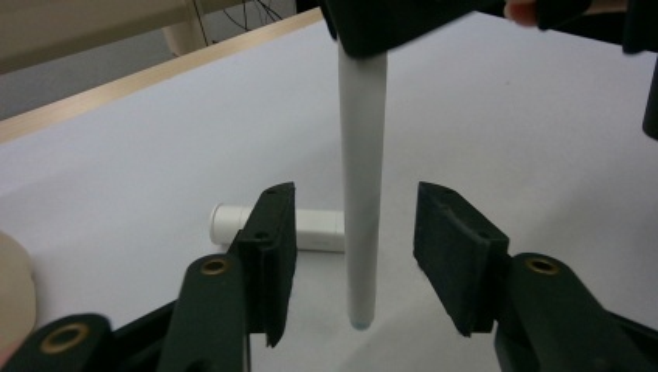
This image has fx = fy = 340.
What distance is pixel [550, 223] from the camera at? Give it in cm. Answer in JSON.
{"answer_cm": 22.0}
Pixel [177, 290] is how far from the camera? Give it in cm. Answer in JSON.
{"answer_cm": 20.0}
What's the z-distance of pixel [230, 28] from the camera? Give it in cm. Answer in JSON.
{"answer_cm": 194.7}
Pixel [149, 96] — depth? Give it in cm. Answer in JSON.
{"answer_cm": 36.6}
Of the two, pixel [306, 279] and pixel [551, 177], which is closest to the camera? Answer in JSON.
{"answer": "pixel [306, 279]"}
